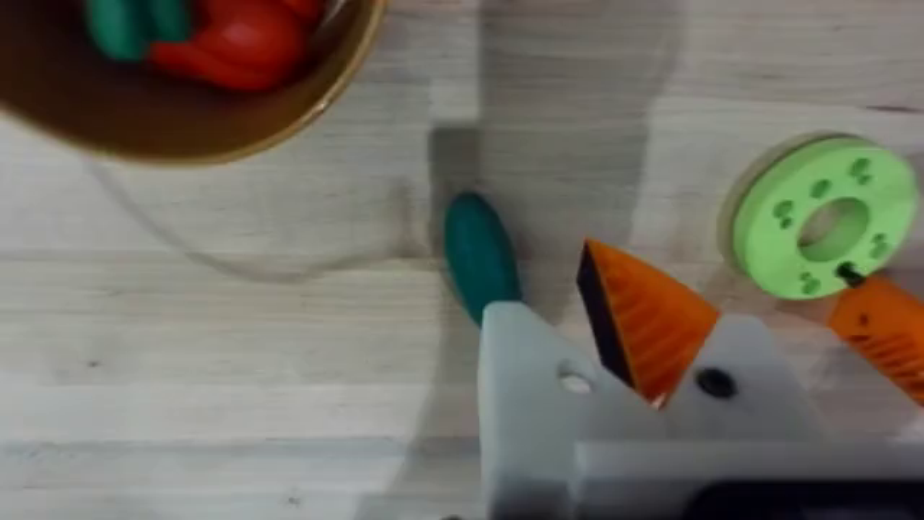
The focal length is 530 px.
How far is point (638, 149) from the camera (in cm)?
27.0
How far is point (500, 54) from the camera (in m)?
0.25
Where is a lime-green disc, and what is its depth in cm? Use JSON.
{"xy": [829, 204], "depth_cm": 28.2}
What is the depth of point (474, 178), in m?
0.27
